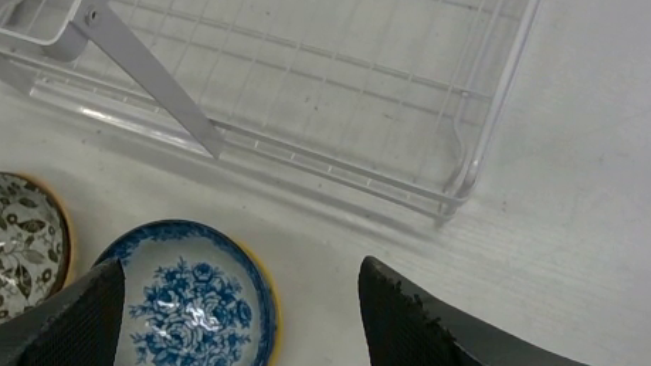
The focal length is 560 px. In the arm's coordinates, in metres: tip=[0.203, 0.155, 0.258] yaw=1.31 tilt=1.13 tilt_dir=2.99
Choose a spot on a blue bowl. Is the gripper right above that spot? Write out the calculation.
Blue bowl: at (199, 319)
Going straight down, the gripper lands at: (330, 301)
Offset right in the picture ≈ -0.083 m
Offset up in the picture ≈ -0.013 m
Picture right, in the arm's axes = (cos(yaw), sin(yaw)) = (cos(1.31), sin(1.31)) = (0.258, 0.966)
Picture up, in the arm's axes = (-sin(yaw), cos(yaw)) = (-0.966, 0.258)
Move = offset right · picture right + offset up · picture up = -0.083 · (0.258, 0.966) + (-0.013) · (-0.966, 0.258) = (-0.009, -0.084) m
Target = tip + move = (0.203, 0.155) + (-0.009, -0.084) = (0.194, 0.071) m
Length of the move = √((-0.009)² + (-0.084)²) = 0.084 m
Lined up (within 0.02 m)? 0.084 ≥ 0.02, so no
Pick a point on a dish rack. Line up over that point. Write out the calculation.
Dish rack: at (312, 7)
Going straight down, the gripper lands at: (330, 301)
Offset right in the picture ≈ -0.006 m
Offset up in the picture ≈ 0.226 m
Picture right, in the arm's axes = (cos(yaw), sin(yaw)) = (cos(1.31), sin(1.31)) = (0.258, 0.966)
Picture up, in the arm's axes = (-sin(yaw), cos(yaw)) = (-0.966, 0.258)
Move = offset right · picture right + offset up · picture up = -0.006 · (0.258, 0.966) + 0.226 · (-0.966, 0.258) = (-0.220, 0.053) m
Target = tip + move = (0.203, 0.155) + (-0.220, 0.053) = (-0.017, 0.208) m
Length of the move = √((-0.220)² + 0.053²) = 0.226 m
Lined up before moving (within 0.02 m)? 0.226 ≥ 0.02, so no
